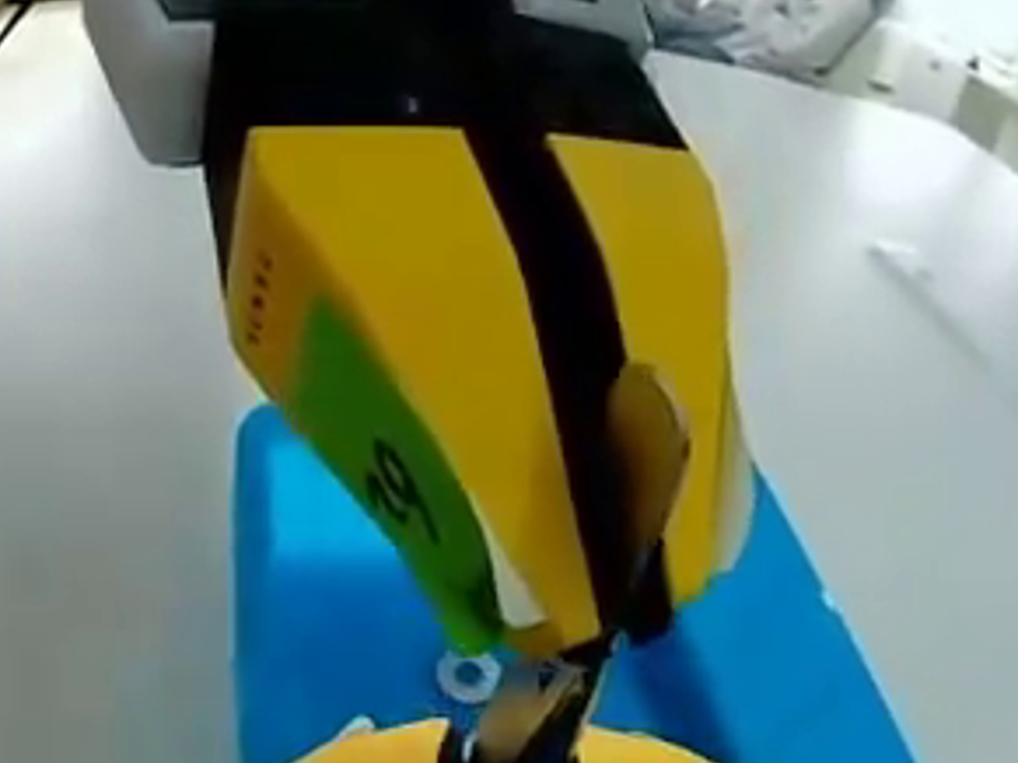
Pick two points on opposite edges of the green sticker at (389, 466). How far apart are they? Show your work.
Physical span ≈ 2.9 cm
Edge pixels: (301, 343), (502, 625)
Span in the image = sqrt((502 - 301)^2 + (625 - 343)^2) = 346 px
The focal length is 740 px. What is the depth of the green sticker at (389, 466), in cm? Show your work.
Depth = focal length * physical span / span in the image = 740 * 2.9 / 346 = 6.2 cm
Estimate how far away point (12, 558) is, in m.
0.16
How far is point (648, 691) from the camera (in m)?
0.17
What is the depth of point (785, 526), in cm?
16.0
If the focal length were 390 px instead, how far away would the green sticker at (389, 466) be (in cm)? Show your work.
Depth = focal length * physical span / span in the image = 390 * 2.9 / 346 = 3.3 cm
